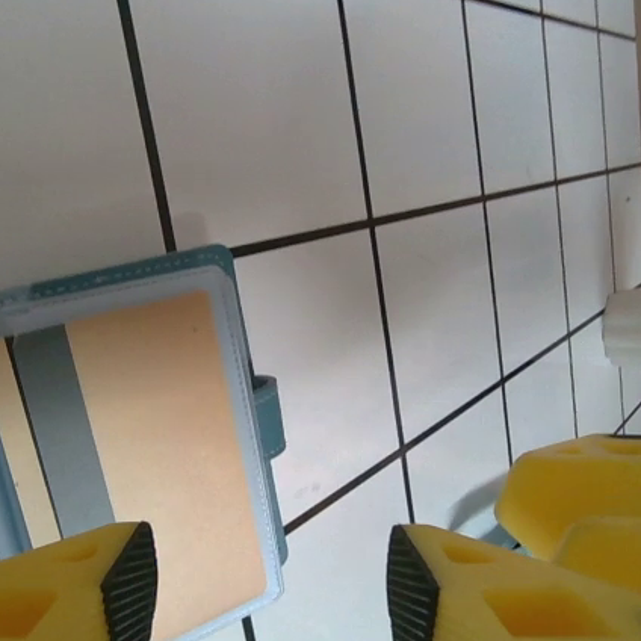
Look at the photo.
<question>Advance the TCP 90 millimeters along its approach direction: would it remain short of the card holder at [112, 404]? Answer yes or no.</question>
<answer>No.</answer>
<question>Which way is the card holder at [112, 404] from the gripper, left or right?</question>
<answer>Left.</answer>
